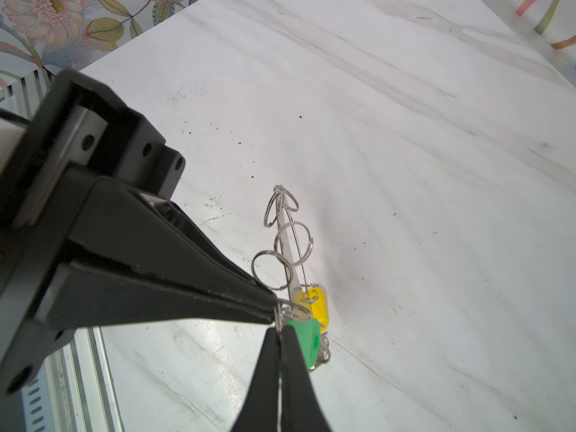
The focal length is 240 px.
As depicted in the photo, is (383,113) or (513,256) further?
(383,113)

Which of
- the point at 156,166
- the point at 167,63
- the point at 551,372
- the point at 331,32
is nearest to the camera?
the point at 156,166

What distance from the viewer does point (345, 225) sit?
323mm

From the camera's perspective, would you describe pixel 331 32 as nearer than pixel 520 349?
No

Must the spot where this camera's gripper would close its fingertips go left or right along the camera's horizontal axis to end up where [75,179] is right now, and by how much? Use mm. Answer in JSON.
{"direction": "left", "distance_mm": 62}

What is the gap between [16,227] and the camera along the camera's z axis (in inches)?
2.85

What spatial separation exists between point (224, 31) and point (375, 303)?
1.542ft

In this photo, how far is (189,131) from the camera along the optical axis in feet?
1.235

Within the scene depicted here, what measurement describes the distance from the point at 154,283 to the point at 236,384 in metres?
0.275

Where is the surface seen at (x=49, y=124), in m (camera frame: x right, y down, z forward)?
(-0.078, -0.028, 0.075)

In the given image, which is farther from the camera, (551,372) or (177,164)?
(551,372)

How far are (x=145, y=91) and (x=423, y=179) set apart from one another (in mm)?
460

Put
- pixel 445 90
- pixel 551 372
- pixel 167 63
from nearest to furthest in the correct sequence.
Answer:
1. pixel 551 372
2. pixel 445 90
3. pixel 167 63

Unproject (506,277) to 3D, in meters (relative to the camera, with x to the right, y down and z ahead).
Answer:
(0.251, 0.065, 0.293)

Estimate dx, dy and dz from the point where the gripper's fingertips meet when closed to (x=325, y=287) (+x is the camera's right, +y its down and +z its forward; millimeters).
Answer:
(52, 38, 214)

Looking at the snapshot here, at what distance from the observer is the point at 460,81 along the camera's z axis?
34.4 centimetres

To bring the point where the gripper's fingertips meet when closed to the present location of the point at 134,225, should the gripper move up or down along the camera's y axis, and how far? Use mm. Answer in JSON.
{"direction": "up", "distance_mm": 43}

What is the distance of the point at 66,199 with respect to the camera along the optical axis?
7.2 cm

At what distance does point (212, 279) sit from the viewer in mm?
93

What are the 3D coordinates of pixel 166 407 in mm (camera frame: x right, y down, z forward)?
(-152, 222, 304)

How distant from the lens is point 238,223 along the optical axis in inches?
13.35

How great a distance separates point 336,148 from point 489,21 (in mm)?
291

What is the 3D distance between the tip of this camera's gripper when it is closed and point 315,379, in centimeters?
24.0

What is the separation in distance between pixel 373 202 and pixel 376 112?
0.413 ft

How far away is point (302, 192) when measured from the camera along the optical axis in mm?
338

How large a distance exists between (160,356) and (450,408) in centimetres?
34.2

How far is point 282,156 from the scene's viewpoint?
13.83 inches
